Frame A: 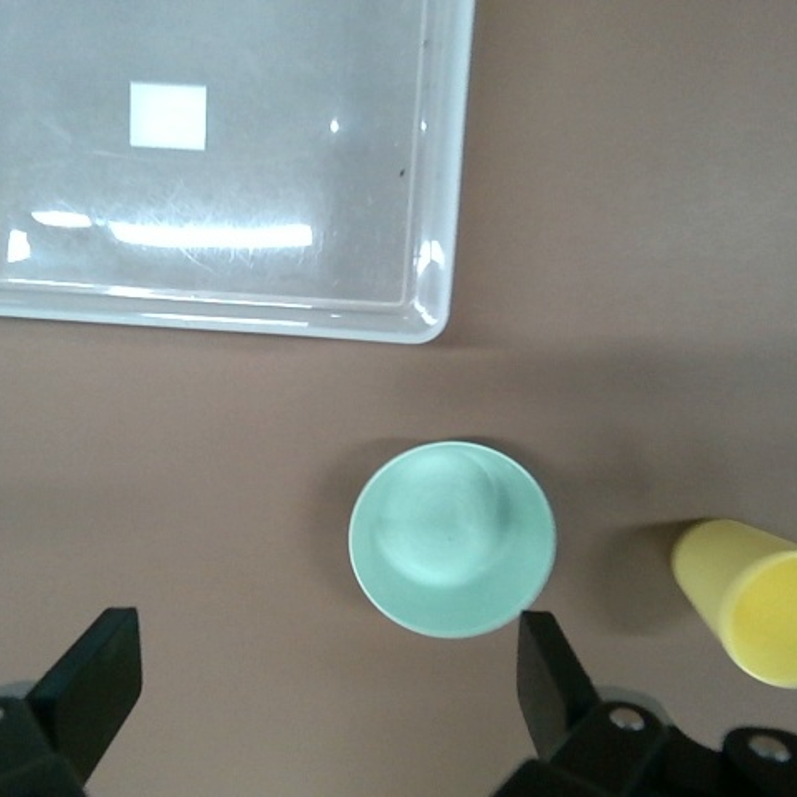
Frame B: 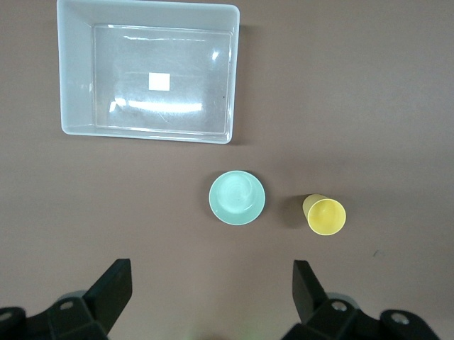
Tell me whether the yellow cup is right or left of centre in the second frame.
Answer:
right
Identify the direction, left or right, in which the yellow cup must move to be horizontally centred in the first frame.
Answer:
left
